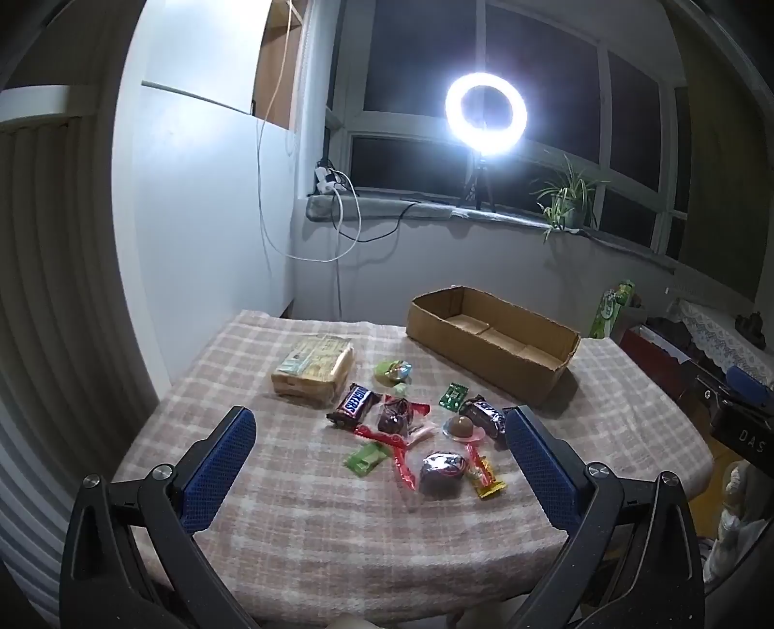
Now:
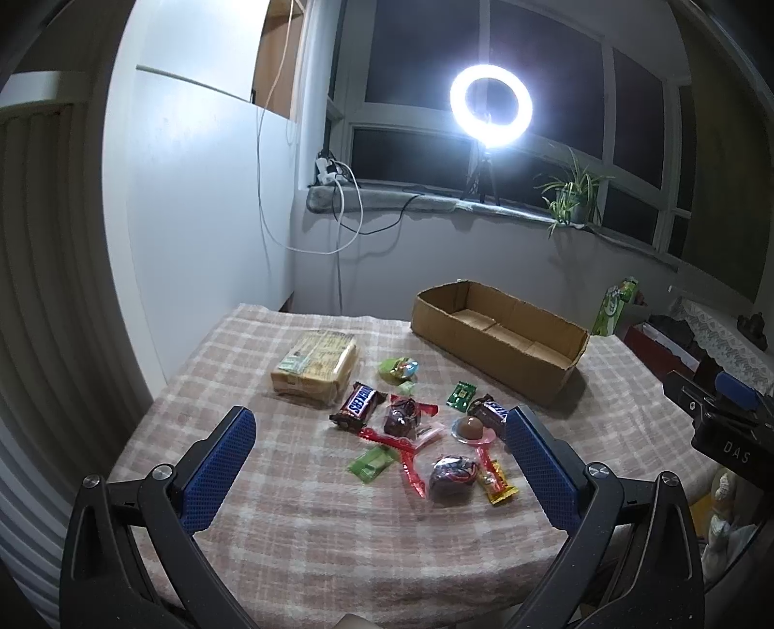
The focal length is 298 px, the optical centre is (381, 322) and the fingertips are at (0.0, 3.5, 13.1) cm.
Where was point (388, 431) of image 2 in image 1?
[382, 428]
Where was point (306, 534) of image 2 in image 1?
[303, 524]
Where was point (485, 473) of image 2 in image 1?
[474, 469]
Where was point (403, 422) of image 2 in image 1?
[396, 420]
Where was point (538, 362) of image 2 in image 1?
[528, 363]
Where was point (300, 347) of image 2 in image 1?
[299, 350]
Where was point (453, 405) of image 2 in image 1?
[445, 405]
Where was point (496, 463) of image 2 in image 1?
[484, 459]
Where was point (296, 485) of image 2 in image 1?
[295, 478]
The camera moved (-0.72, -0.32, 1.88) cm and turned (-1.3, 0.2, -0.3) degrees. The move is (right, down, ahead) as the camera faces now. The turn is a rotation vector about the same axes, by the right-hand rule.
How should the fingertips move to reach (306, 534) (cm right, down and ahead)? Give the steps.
In image 1: (303, 524)
Lens distortion: too large to triangulate
Depth ≈ 18.0 cm
Right of the camera ≈ -5.7 cm
Down from the camera ≈ 16.2 cm
Offset = (right, down, depth) - fingertips = (-5.7, 16.2, 18.0) - (0.0, 3.5, 13.1) = (-5.7, 12.7, 4.9) cm
Between the fingers? no
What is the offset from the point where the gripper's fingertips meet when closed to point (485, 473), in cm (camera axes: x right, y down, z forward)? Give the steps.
In image 1: (474, 469)
Lens distortion: too large to triangulate
Depth ≈ 23.3 cm
Right of the camera ≈ 9.5 cm
Down from the camera ≈ 13.7 cm
Offset = (right, down, depth) - fingertips = (9.5, 13.7, 23.3) - (0.0, 3.5, 13.1) = (9.5, 10.2, 10.2) cm
Between the fingers? no
